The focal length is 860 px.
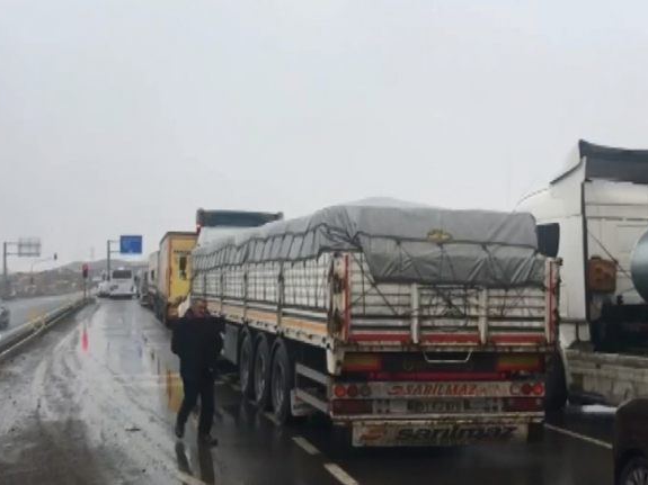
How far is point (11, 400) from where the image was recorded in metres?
13.2

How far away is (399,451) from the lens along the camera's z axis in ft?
30.3

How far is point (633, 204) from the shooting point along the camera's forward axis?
11060 mm

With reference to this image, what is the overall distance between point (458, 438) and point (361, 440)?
0.98 metres

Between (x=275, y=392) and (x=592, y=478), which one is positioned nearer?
(x=592, y=478)

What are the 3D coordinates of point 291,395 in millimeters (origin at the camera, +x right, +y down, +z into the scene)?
(-379, 1778, 9996)

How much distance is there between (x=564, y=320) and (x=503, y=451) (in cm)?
218

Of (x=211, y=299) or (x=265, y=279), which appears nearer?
(x=265, y=279)

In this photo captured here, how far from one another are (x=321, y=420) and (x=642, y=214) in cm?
490

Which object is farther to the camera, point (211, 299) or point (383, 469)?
point (211, 299)

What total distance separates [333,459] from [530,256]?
2889mm

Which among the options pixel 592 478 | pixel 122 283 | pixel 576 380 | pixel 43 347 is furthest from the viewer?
pixel 122 283

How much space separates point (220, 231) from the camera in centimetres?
2241

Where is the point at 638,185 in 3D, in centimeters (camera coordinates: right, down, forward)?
(416, -76, 1136)

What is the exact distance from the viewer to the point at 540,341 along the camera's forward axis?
852 centimetres

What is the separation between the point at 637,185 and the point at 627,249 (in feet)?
3.36

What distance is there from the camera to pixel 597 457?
8.88 meters

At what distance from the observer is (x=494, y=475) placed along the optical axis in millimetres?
8127

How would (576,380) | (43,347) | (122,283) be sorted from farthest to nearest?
(122,283) > (43,347) > (576,380)

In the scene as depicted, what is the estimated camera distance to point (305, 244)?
31.3ft

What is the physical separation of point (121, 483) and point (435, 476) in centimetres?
287

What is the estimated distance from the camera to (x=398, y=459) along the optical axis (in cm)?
881

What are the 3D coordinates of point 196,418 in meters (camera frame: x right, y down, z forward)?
(-1.68, 2.32, 11.38)
